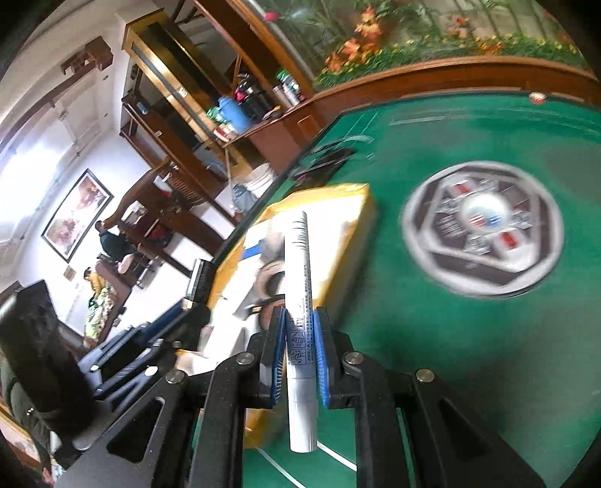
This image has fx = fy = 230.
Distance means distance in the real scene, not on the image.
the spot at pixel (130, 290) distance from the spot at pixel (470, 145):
184.4 inches.
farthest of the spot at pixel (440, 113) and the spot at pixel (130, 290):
The spot at pixel (130, 290).
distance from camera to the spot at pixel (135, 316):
108.1 inches.
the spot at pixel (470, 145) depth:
9.7 inches.
